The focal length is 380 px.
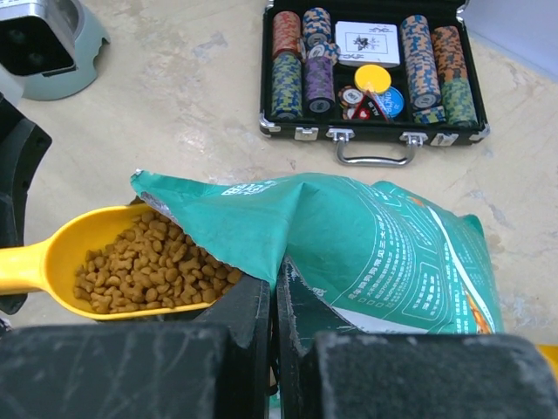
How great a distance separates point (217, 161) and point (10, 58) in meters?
0.276

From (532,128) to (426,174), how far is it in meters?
0.185

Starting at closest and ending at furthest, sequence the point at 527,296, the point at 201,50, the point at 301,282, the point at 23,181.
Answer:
the point at 301,282, the point at 23,181, the point at 527,296, the point at 201,50

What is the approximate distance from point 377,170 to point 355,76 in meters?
0.137

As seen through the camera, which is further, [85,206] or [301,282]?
[85,206]

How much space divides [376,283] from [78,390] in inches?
5.44

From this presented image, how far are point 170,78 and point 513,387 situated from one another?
567 mm

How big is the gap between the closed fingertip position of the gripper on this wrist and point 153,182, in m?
0.069

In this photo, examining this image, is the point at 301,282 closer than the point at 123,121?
Yes

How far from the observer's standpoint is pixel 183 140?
19.64 inches

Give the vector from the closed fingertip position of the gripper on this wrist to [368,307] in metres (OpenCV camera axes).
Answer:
(0.040, 0.013, 0.012)

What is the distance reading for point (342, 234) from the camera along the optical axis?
150 millimetres

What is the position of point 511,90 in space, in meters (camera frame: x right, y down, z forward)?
(0.348, -0.178, 0.566)

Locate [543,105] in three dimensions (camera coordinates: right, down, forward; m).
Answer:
(0.392, -0.155, 0.559)

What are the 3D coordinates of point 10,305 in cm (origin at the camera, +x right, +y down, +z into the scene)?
(-14.2, 5.1, 19.6)

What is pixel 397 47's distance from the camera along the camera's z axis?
54.4 cm

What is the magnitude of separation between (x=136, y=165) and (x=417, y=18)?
0.442 metres

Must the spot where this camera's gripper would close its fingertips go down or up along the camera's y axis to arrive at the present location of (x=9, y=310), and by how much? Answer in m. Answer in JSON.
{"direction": "down", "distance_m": 0.025}

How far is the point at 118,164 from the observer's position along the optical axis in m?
0.481

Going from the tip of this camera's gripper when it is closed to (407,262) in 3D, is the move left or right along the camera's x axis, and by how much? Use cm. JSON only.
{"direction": "right", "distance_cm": 5.7}

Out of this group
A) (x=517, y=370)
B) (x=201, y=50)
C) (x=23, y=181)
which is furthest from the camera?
(x=201, y=50)

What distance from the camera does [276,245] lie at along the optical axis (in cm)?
11.7

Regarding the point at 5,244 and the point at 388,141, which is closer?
the point at 5,244

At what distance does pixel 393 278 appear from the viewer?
0.515 feet

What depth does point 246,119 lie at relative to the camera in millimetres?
517

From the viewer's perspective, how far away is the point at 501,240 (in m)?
0.477

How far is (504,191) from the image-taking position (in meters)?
0.502
